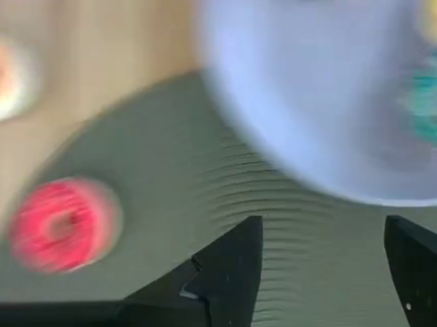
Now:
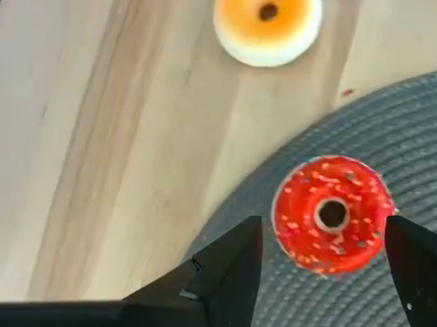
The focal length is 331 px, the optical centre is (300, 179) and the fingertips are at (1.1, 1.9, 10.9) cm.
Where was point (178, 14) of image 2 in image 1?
out of view
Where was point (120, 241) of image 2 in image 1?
out of view
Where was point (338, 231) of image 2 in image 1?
[64, 237]
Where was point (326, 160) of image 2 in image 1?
[55, 185]
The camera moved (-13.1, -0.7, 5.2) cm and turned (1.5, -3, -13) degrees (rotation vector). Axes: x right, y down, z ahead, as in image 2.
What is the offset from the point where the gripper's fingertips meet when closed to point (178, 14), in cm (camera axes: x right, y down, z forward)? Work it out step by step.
In image 1: out of view, so can't triangulate
Estimated depth ≈ 16.2 cm
Right of the camera = (x − centre x) × depth ÷ focal length = (178 − 300) × 16.2 ÷ 331 = -6.0 cm
Down from the camera = (y − centre y) × depth ÷ focal length = (14 − 179) × 16.2 ÷ 331 = -8.1 cm
Offset = (right, down, depth) − fingertips = (-6.0, -8.1, 16.2) − (1.1, 1.9, 10.9) = (-7.1, -10.0, 5.3) cm
Between the fingers? no
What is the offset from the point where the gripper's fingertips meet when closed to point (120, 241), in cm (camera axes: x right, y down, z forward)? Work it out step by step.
In image 1: out of view, so can't triangulate
Estimated depth ≈ 15.7 cm
Right of the camera = (x − centre x) × depth ÷ focal length = (120 − 300) × 15.7 ÷ 331 = -8.5 cm
Down from the camera = (y − centre y) × depth ÷ focal length = (241 − 179) × 15.7 ÷ 331 = 2.9 cm
Offset = (right, down, depth) − fingertips = (-8.5, 2.9, 15.7) − (1.1, 1.9, 10.9) = (-9.6, 1.0, 4.8) cm
Between the fingers? no
